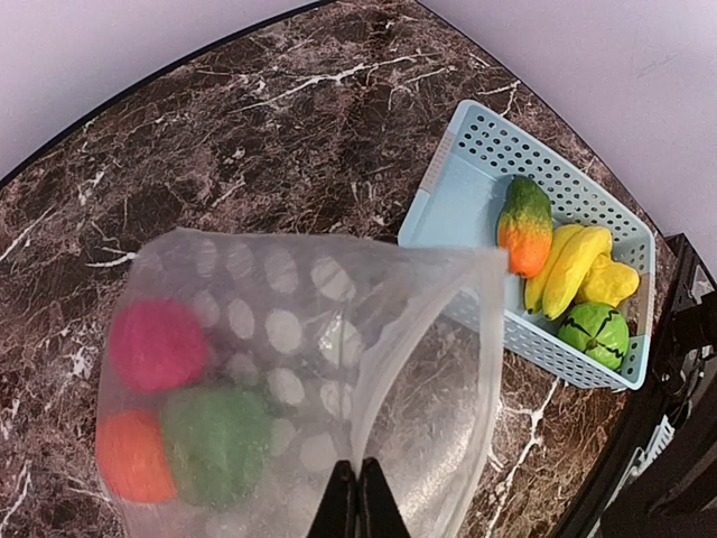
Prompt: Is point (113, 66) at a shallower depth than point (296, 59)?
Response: Yes

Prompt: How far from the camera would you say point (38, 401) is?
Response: 10.3 inches

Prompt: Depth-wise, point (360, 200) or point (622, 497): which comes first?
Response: Point (622, 497)

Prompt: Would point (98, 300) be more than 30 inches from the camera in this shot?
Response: No

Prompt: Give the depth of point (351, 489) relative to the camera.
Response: 3.1 inches

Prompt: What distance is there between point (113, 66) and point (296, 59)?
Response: 9.3 inches

